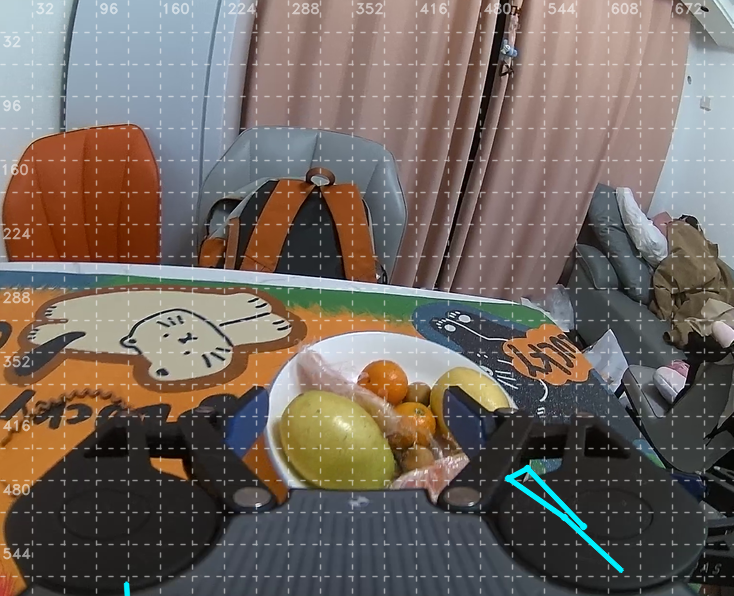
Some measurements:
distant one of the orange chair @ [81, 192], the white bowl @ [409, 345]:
orange chair
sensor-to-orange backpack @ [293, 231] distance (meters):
0.688
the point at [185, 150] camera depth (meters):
0.864
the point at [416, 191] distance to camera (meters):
1.560
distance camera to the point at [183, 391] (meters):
0.277
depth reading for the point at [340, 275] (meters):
0.685
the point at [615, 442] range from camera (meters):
0.074
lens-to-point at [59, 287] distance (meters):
0.349
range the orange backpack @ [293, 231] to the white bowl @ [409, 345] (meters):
0.434
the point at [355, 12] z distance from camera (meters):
1.090
